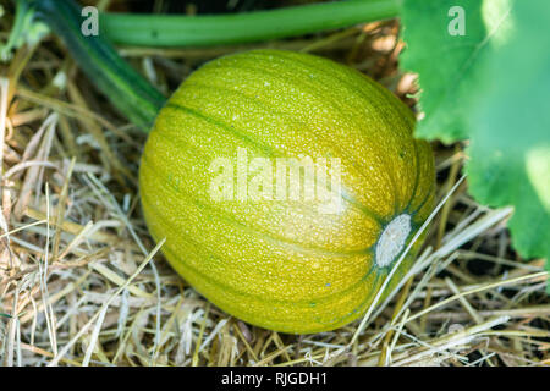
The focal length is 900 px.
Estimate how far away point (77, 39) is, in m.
0.721
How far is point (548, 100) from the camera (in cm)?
42.5
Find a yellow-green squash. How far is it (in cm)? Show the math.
Location: (291, 229)
Opposite edges: (157, 119), (411, 258)
Apparent span = sqrt((411 - 157)^2 + (258 - 119)^2) = 290 px
True span: about 19.5 cm
Depth = focal length * true span / apparent span = 900 * 19.5 / 290 = 60.5 cm
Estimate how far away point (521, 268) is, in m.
0.718
